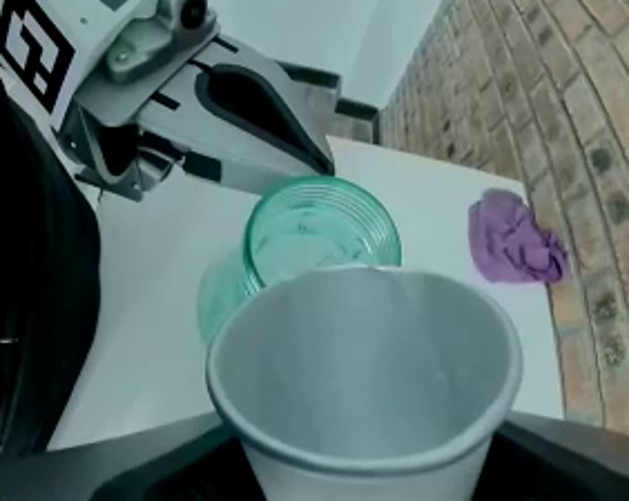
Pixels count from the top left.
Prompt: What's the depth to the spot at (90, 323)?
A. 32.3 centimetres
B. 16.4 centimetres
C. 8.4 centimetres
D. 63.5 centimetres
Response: A.

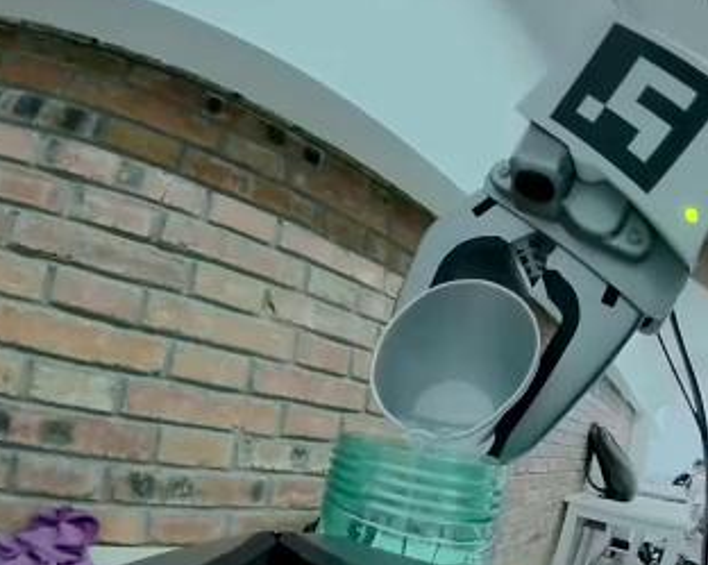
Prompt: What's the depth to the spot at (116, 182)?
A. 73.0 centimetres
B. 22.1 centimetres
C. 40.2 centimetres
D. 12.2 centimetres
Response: C.

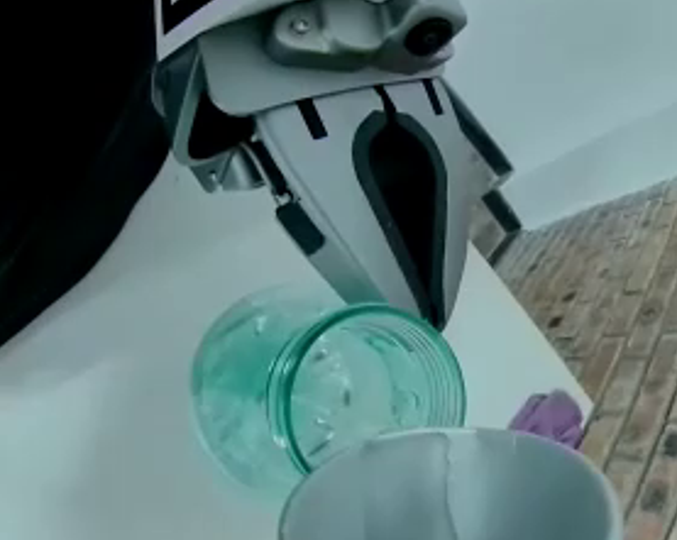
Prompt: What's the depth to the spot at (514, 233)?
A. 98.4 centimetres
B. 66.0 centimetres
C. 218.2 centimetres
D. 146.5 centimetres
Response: D.

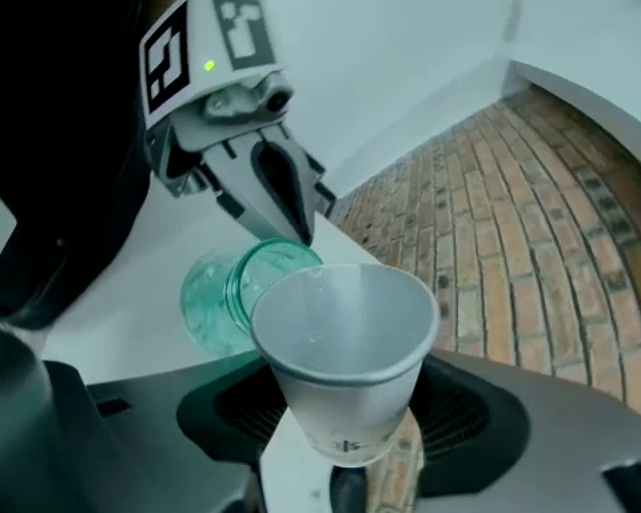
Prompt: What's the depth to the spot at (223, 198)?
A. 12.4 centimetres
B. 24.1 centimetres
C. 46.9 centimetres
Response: A.

